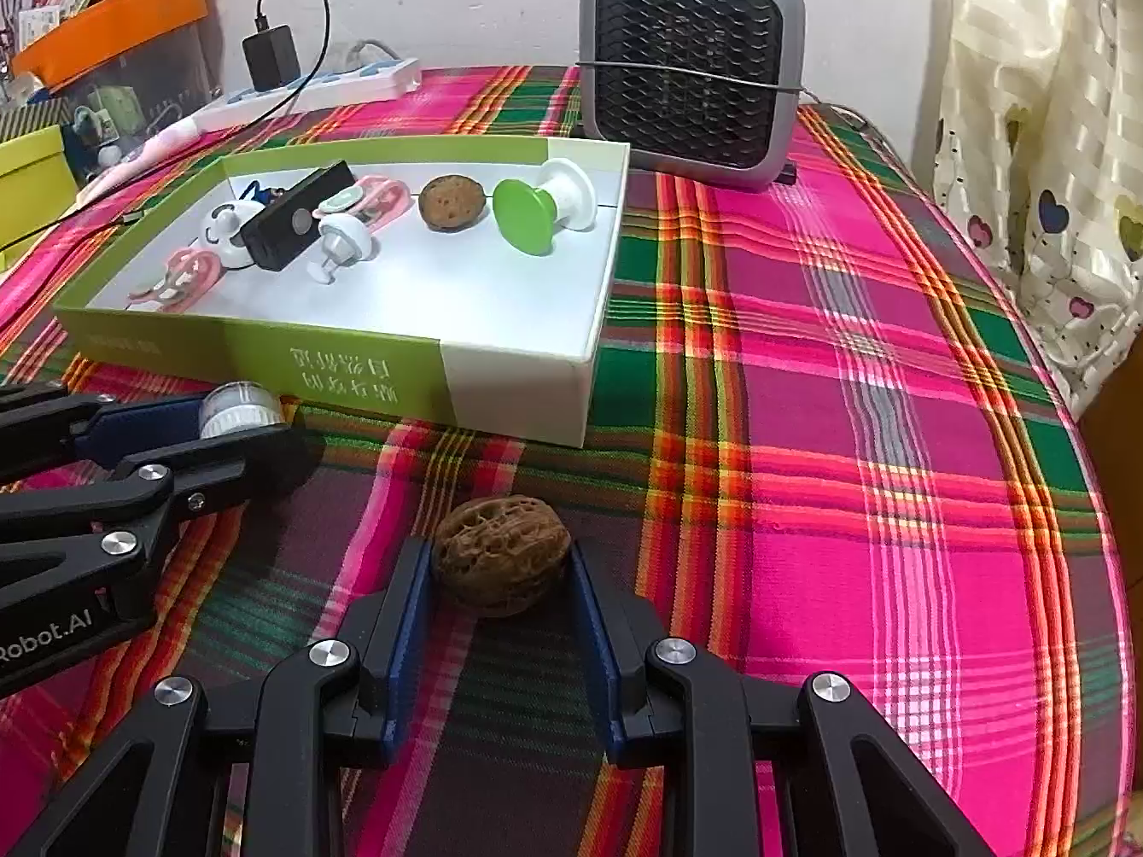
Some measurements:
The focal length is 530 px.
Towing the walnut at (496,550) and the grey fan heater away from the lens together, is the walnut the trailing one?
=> Yes
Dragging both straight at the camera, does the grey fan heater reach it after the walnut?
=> Yes
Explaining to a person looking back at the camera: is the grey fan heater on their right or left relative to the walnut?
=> Left
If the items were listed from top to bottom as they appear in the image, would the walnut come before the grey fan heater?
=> No
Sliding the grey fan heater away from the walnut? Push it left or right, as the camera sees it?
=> Right
